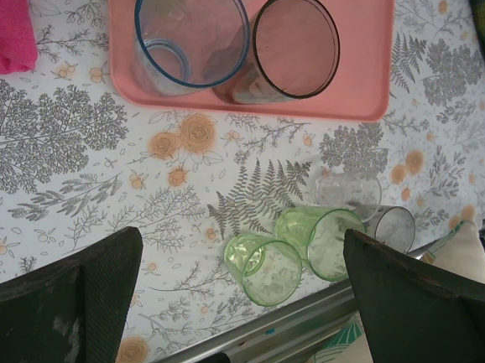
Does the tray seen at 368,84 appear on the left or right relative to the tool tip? Right
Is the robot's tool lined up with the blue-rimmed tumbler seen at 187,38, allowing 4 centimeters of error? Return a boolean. False
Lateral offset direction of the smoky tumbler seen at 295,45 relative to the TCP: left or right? Right
